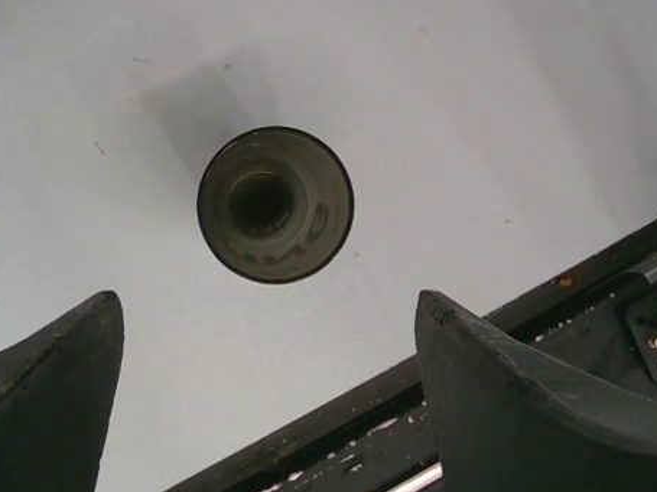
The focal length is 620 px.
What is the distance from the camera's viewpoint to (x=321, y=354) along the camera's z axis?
458 millimetres

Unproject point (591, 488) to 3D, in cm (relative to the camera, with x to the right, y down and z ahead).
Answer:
(2.8, 2.6, 7.0)

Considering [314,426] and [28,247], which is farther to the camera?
[314,426]

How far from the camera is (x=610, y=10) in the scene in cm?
48.3

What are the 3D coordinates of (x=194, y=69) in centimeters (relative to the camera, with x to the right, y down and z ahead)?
(-9.4, -12.3, 42.2)

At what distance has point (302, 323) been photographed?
1.486 feet

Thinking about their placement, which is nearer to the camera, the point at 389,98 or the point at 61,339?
the point at 61,339

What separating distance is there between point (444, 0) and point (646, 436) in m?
0.44

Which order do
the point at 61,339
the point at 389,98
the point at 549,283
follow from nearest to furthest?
the point at 61,339 → the point at 389,98 → the point at 549,283

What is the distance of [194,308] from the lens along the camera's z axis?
435 millimetres

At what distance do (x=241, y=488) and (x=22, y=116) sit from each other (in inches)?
12.07

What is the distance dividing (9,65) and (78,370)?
36.2 cm

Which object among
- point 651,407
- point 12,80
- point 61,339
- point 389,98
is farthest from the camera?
point 389,98

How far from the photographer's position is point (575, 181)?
48.8 cm

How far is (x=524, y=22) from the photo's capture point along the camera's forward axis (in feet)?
1.54

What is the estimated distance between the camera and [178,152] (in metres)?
0.42

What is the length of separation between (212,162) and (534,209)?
26.4 centimetres

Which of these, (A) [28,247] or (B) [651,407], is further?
(A) [28,247]

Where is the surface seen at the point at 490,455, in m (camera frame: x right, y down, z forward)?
(0.025, 0.033, 0.102)

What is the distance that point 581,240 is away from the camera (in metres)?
0.49

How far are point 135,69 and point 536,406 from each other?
393mm

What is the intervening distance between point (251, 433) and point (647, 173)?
0.36 metres

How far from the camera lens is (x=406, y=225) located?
46.3 centimetres
